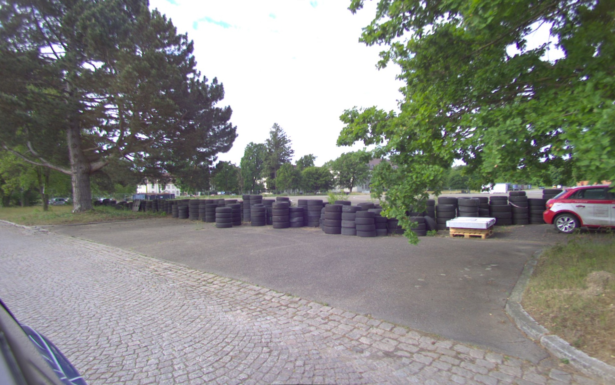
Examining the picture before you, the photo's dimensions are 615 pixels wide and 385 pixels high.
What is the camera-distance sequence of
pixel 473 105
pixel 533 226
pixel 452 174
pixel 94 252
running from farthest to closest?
pixel 533 226 > pixel 94 252 > pixel 473 105 > pixel 452 174

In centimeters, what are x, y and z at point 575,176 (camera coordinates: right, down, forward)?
(604, -33, 708)

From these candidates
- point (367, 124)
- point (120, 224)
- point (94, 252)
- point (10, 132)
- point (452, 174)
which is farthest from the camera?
point (120, 224)

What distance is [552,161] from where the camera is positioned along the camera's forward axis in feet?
27.4

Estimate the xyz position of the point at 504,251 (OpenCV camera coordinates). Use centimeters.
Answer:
(487, 139, 770)

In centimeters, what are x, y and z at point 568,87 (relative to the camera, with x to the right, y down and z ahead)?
(306, -117, 368)

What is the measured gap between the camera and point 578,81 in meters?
3.60

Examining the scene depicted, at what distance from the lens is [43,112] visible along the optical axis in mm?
16732

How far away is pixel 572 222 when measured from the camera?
9647 mm

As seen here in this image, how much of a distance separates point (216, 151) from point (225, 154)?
7.09 feet

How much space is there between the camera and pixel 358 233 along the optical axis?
10.5m

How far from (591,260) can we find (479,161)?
237 centimetres

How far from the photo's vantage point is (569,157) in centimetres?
313

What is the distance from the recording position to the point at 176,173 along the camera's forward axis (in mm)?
25065

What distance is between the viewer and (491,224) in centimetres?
931

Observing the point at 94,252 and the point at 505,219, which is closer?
the point at 94,252

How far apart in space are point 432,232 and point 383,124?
20.6 feet

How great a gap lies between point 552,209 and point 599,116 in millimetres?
9194

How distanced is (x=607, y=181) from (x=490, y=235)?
7.73 m

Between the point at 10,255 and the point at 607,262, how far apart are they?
1375 centimetres

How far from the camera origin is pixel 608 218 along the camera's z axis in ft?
29.7

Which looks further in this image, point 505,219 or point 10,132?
point 10,132

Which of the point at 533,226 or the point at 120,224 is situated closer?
the point at 533,226
